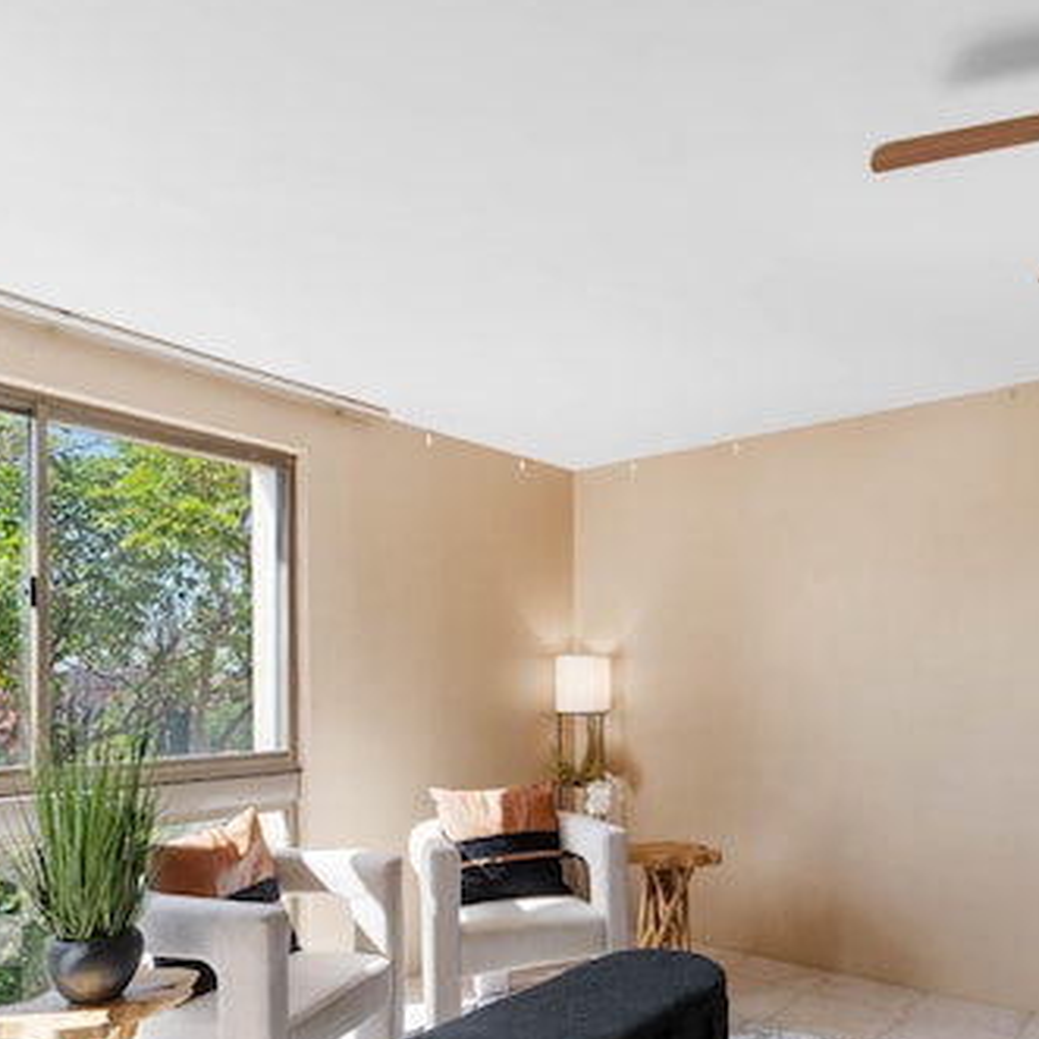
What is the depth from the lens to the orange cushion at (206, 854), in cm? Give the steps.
Opposite edges: (153, 890), (270, 845)
Physical size across the view ≈ 36.1 cm
Apparent size = √((270 - 153)² + (890 - 845)²) = 125 px
Focal length ≈ 900 px
Depth = focal length × physical size / apparent size = 900 × 36.1 / 125 = 259.9 cm
